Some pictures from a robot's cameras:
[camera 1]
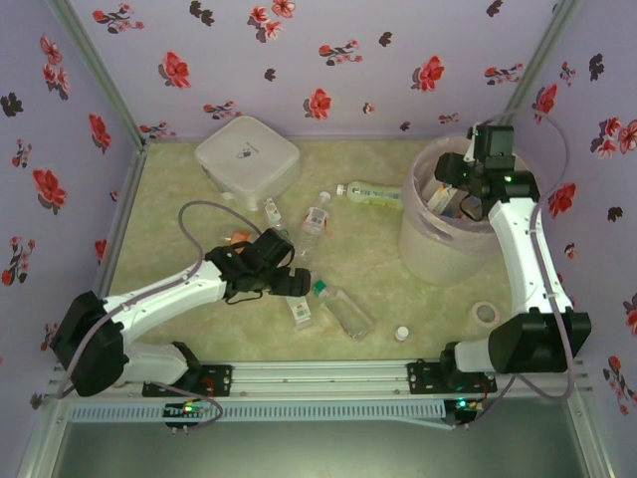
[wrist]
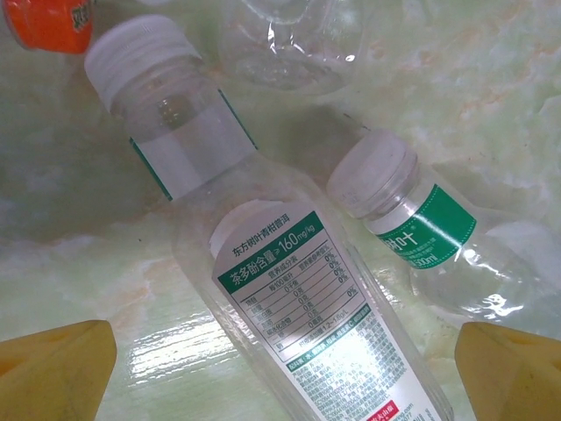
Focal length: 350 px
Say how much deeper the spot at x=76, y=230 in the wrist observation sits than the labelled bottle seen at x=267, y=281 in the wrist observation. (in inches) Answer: 1.6 in
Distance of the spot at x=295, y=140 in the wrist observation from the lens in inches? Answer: 7.0 in
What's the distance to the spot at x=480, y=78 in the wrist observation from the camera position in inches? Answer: 7.9 in
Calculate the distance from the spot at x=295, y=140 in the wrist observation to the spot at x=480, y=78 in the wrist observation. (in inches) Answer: 4.7 in
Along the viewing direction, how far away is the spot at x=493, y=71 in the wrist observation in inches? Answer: 8.0 in
